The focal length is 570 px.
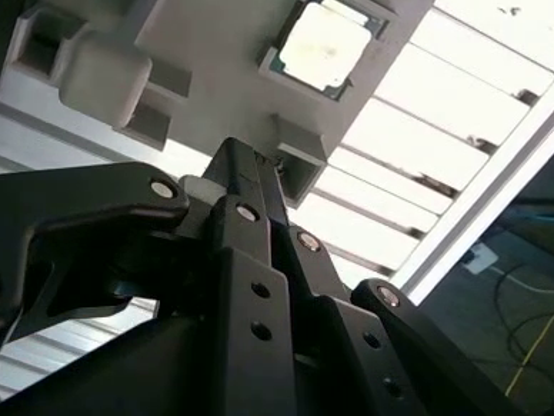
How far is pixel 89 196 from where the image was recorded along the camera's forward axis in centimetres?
9.7

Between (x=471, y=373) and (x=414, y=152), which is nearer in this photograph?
(x=471, y=373)

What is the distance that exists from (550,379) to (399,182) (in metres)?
1.635

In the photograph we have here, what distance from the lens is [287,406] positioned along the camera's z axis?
7.2 cm

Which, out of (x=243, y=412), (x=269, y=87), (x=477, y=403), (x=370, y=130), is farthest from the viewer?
(x=370, y=130)

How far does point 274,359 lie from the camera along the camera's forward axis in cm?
8.0

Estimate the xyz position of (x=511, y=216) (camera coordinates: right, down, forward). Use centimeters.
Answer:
(55.0, 2.0, 141.3)

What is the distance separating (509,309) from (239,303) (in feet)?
5.465

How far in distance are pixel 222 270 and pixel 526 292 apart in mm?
1636

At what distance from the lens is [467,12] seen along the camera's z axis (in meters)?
0.351

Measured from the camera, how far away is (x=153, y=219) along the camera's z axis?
10.3 cm

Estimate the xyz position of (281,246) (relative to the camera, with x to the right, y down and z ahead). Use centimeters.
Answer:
(0.1, 0.8, 12.5)

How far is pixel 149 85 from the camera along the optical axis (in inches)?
12.24

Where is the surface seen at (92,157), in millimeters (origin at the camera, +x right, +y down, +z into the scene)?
(-129, -35, 383)

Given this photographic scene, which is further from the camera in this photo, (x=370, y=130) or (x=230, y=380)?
(x=370, y=130)

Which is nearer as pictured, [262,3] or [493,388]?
[493,388]

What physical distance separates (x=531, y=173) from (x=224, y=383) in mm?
391

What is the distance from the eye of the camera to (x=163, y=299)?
11.0cm

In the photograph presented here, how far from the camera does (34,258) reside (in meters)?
0.086

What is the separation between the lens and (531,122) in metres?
0.392

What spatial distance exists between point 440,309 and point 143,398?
1.613 meters

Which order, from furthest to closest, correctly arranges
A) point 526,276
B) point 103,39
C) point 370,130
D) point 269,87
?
point 526,276
point 370,130
point 269,87
point 103,39

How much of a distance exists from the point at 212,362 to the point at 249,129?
12.10 inches
